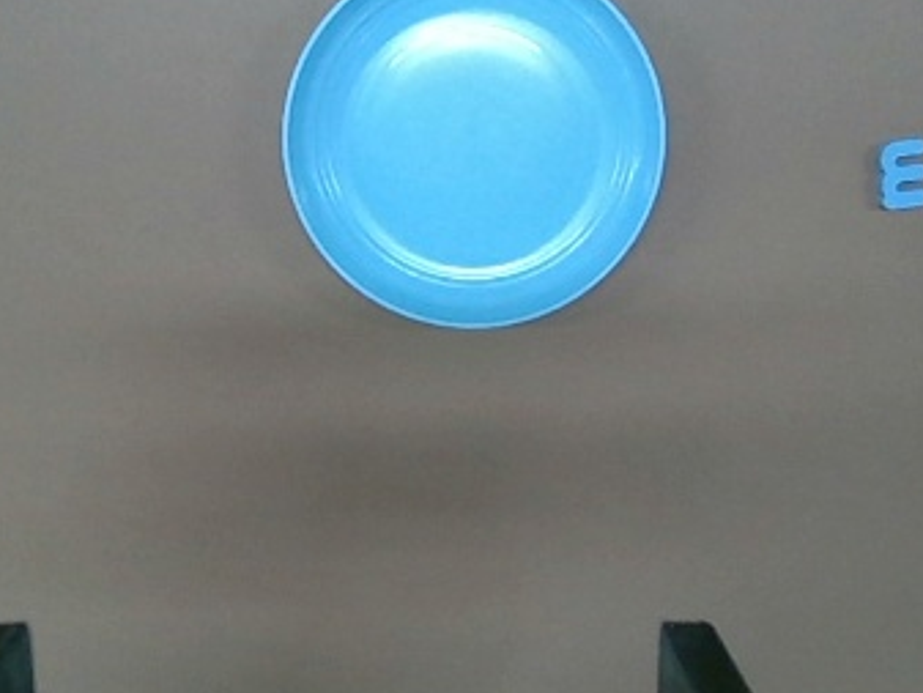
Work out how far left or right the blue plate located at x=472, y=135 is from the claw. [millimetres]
39 to the right
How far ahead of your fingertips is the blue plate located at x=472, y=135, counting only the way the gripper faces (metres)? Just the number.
0.411
